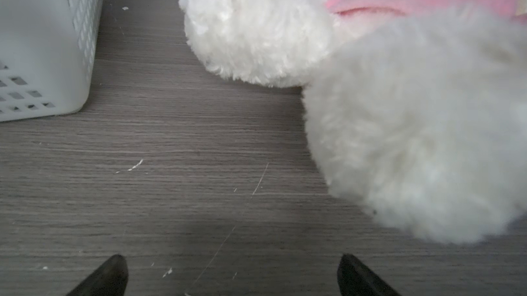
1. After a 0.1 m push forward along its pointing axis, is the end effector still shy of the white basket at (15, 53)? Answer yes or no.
no
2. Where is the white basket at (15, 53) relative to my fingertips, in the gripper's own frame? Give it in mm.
132 to the left / 73 up / 70 forward
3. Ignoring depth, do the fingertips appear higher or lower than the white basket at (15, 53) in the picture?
lower
